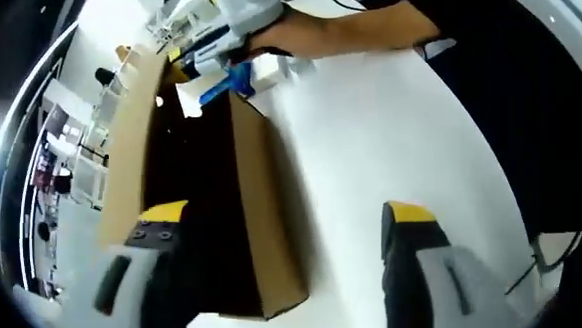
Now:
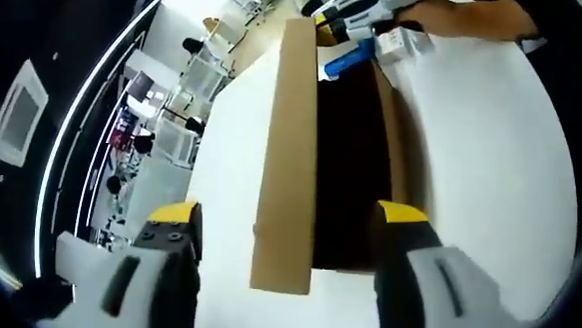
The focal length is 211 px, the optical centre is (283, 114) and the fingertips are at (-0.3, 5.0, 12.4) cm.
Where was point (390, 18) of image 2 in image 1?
[239, 46]
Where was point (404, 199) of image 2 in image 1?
[280, 232]
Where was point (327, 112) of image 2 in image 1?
[182, 148]
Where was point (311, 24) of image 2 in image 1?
[162, 60]
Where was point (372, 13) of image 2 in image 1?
[220, 43]
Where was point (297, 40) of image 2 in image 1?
[144, 78]
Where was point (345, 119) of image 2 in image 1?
[203, 156]
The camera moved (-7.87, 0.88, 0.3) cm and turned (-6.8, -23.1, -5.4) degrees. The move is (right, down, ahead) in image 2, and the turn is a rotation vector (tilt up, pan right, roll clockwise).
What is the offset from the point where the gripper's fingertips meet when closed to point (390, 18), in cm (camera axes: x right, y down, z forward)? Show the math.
Match in image 1: (239, 46)
Lens distortion: too large to triangulate
Depth ≈ 22.0 cm
Right of the camera ≈ 13.6 cm
Down from the camera ≈ -12.0 cm
From the fingertips = (right, down, depth) - fingertips = (13.6, -12.0, 22.0) - (-0.3, 5.0, 12.4) = (13.9, -17.0, 9.6) cm
Between the fingers? no
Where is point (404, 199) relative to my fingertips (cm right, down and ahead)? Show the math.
Match in image 1: (280, 232)
Lens distortion: too large to triangulate
Depth ≈ 22.0 cm
Right of the camera ≈ 15.5 cm
Down from the camera ≈ 10.9 cm
From the fingertips = (right, down, depth) - fingertips = (15.5, 10.9, 22.0) - (-0.3, 5.0, 12.4) = (15.8, 5.9, 9.6) cm
Between the fingers? no
